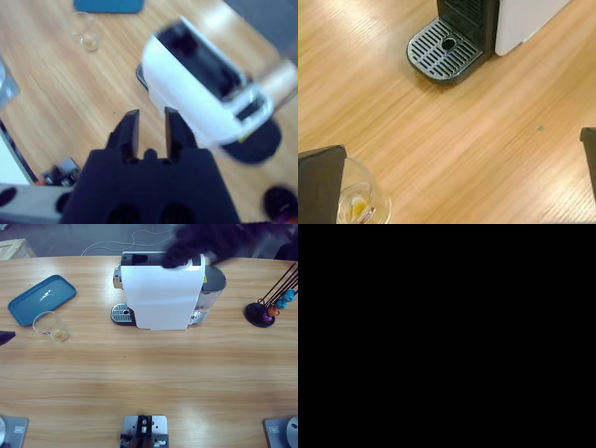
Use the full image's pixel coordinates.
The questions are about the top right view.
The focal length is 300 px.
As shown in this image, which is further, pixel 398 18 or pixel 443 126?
pixel 398 18

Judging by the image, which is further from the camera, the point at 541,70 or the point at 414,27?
the point at 414,27

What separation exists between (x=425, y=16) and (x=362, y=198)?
0.274m

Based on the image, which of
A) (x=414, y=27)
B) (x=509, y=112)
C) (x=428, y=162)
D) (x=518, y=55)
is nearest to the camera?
(x=428, y=162)

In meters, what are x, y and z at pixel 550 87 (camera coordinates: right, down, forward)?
(0.134, -0.031, 0.403)

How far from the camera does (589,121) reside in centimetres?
37.5

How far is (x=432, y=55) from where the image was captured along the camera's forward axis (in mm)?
408

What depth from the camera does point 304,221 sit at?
0.086 m

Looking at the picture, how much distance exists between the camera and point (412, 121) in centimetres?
39.0

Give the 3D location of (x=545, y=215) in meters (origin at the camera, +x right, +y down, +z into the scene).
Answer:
(0.109, 0.114, 0.322)

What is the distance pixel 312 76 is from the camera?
432mm

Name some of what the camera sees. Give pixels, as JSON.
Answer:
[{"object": "glass", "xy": [363, 202]}]

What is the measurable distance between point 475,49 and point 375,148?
176 millimetres

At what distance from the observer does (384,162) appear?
365mm

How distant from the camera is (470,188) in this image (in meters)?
0.343

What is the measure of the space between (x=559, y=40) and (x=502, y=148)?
181 mm

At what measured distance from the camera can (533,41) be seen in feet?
1.444
